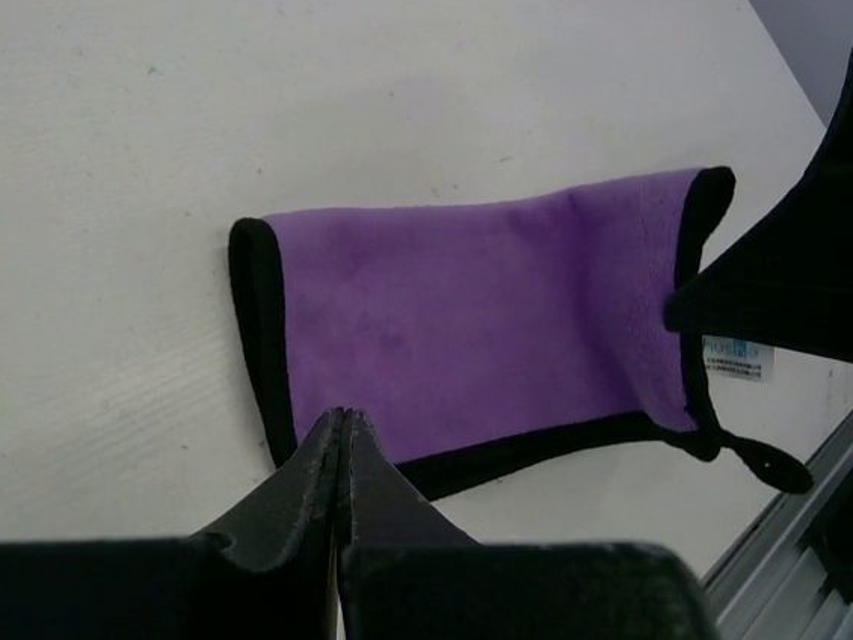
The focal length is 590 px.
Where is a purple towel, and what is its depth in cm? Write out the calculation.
Location: (498, 338)
Edges: (501, 202), (529, 463)
Span in pixels = sqrt((529 - 501)**2 + (463 - 202)**2) = 262 px
Actual span ~ 14.8 cm
Distance = focal length * actual span / span in pixels = 590 * 14.8 / 262 = 33.3 cm
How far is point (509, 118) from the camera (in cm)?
38.0
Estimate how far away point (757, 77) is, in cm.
53.5
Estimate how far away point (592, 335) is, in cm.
32.3
